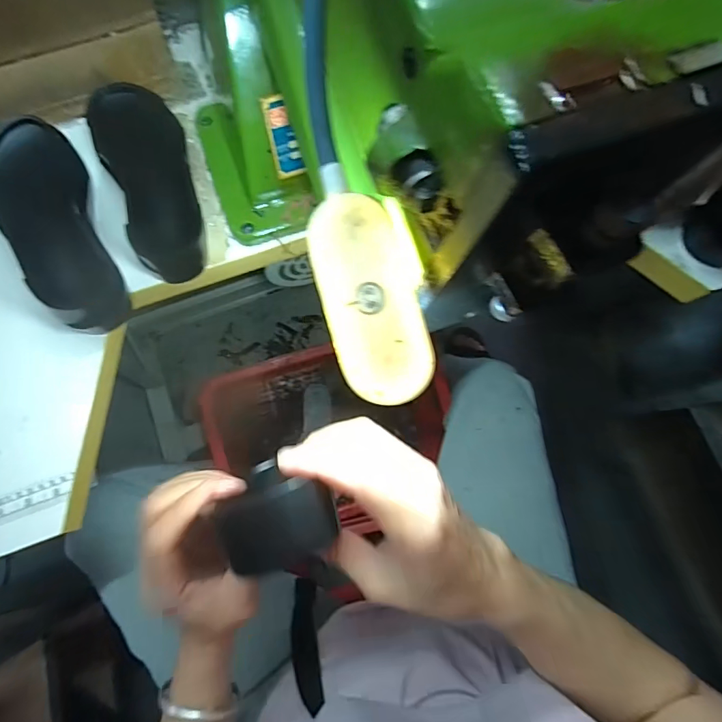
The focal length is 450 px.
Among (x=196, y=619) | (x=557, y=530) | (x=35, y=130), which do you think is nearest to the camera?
(x=196, y=619)

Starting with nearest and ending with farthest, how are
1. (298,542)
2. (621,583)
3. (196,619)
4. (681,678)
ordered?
(298,542) < (196,619) < (681,678) < (621,583)

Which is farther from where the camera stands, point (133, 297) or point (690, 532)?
point (690, 532)

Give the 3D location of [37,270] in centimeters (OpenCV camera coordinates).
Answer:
(-29.4, -8.3, 36.4)

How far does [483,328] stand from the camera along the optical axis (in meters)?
1.196

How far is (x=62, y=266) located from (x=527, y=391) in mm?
602

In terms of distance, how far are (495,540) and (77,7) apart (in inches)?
27.56

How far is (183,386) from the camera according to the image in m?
1.028

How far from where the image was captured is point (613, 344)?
1.286 m

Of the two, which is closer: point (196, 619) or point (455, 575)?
point (455, 575)

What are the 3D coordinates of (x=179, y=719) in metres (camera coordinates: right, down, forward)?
(-0.130, 0.250, 0.314)

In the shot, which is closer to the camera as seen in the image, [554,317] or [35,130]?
[35,130]

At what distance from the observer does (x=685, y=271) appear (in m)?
0.516

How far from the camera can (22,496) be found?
1.229 feet

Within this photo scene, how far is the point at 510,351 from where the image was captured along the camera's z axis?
1.166m

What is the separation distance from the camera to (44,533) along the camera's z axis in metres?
0.370

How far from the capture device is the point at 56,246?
0.374m

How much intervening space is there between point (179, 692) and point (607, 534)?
3.424ft

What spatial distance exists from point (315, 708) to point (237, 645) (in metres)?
0.137

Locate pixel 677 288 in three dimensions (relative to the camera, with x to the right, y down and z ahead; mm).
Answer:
(337, -83, 531)

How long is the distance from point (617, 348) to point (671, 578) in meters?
0.543

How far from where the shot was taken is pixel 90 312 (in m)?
0.385

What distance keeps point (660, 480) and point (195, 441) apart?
981 mm
